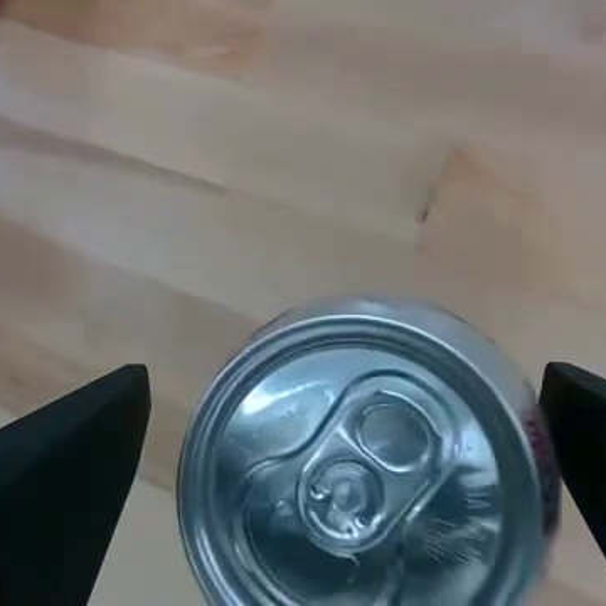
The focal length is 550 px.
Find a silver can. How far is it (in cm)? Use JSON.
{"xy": [367, 472], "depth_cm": 8.2}
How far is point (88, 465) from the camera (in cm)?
8.2
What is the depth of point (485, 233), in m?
0.20
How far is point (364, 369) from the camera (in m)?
0.08
